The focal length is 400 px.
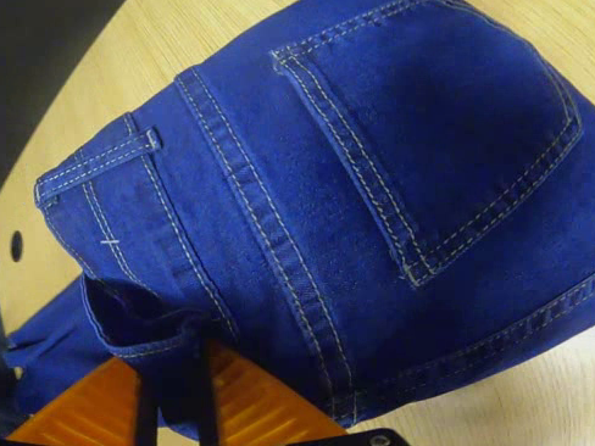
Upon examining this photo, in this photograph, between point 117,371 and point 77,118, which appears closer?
point 117,371

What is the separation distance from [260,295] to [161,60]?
0.990 ft

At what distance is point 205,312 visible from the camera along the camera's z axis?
0.142m

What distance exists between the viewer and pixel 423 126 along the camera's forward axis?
13.8 cm

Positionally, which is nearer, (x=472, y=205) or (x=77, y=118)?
(x=472, y=205)

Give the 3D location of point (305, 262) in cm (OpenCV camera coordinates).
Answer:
(0.3, 1.6, 13.9)

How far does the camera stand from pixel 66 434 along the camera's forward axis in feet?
0.238

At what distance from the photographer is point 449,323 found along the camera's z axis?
14.3cm

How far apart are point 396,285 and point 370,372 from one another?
3.9 centimetres

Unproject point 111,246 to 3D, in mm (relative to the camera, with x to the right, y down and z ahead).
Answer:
(-74, 12, 143)

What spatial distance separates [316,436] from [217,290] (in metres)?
0.073

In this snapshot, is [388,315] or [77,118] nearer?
[388,315]

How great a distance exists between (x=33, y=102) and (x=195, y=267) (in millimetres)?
429

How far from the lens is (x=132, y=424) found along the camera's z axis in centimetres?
8.4

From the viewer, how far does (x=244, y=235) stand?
0.464ft

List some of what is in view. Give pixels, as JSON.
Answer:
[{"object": "waist", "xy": [116, 321]}]

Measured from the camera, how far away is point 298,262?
0.139 meters

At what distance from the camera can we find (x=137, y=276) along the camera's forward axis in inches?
5.64
